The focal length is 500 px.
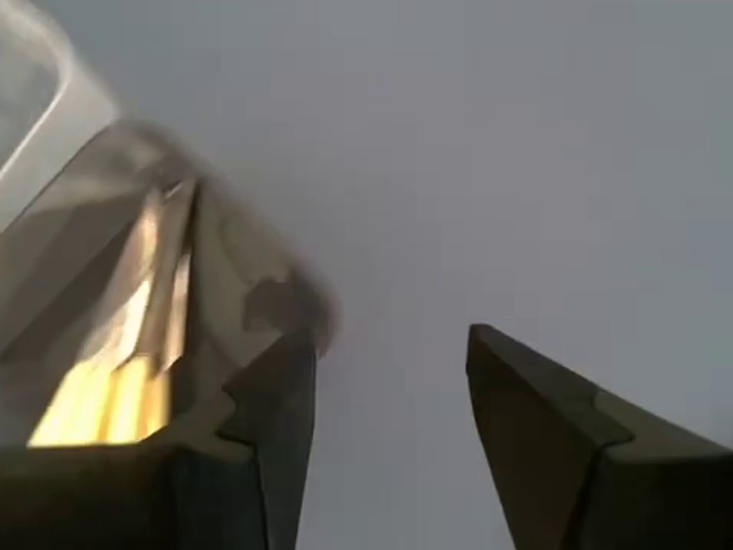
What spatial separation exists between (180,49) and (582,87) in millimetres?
248

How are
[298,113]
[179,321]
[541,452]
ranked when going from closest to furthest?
[541,452]
[179,321]
[298,113]

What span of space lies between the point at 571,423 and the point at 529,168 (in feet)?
0.88

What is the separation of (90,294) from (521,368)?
10.78 inches

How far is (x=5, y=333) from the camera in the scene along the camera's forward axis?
0.27 metres

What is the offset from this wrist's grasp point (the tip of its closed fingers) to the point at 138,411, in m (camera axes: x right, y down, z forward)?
(-0.115, 0.047, 0.124)

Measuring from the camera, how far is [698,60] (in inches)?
12.66

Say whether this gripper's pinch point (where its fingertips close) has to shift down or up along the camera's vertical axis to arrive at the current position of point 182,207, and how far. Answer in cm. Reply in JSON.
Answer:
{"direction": "up", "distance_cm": 5.9}

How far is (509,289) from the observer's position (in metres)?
0.31

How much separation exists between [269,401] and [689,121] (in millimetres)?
352

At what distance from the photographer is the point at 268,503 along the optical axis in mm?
63

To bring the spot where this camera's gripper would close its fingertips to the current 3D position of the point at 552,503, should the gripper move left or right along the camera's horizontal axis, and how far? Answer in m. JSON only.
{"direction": "right", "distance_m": 0.022}

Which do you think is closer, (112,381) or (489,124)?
(112,381)

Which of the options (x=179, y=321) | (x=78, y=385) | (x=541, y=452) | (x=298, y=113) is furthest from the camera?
(x=298, y=113)

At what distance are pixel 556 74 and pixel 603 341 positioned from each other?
16.9 centimetres

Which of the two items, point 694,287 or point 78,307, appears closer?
point 78,307

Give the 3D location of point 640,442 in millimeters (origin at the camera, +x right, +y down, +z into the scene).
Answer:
(34, 21, 63)

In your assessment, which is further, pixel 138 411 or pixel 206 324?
pixel 206 324

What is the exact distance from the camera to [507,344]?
9.8cm

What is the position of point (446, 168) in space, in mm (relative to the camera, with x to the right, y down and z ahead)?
(49, -65, 307)

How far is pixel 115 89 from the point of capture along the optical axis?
0.29 m

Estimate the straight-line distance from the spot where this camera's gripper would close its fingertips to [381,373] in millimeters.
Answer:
198

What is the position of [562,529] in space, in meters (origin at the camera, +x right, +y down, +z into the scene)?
(0.028, 0.036, 0.072)

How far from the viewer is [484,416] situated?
9.6cm

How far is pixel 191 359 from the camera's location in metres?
0.26

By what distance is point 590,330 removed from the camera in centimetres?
31.5
